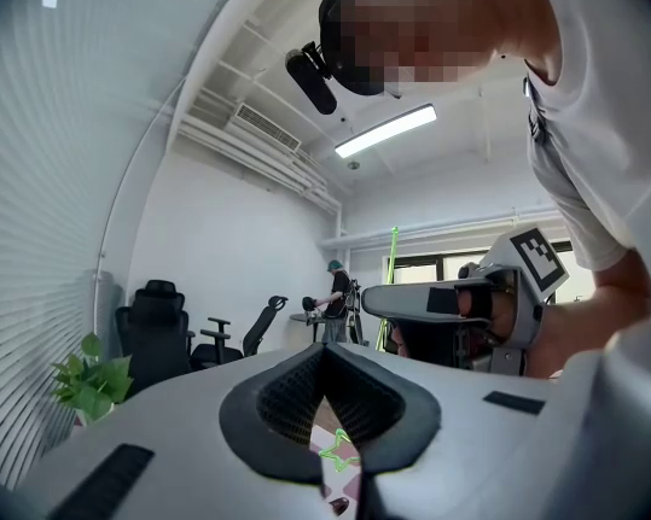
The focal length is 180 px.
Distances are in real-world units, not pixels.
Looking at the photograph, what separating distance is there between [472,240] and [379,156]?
6.391ft

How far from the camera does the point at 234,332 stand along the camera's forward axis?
214.2 centimetres

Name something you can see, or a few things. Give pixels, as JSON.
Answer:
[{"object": "star", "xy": [341, 453]}]

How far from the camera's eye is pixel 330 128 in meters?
2.322

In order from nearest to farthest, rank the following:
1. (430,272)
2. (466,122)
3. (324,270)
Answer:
(466,122) → (430,272) → (324,270)

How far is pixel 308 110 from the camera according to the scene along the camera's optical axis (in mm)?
2030

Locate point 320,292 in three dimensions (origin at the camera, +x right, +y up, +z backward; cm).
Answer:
(-9.2, -62.7, -345.2)

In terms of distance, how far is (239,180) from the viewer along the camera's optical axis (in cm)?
238.0

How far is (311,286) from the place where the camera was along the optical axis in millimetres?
3284

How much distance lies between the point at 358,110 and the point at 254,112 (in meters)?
1.351

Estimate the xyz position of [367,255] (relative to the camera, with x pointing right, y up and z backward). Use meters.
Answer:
(0.800, 0.090, -3.383)

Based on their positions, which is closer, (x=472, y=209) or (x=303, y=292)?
(x=472, y=209)

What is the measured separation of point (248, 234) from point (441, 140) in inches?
126.50

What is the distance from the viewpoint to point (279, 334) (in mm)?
2652

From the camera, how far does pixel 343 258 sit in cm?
348.5

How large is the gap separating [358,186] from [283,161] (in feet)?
5.947

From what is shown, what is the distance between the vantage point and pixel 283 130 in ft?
6.171

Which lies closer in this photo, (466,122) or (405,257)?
(466,122)
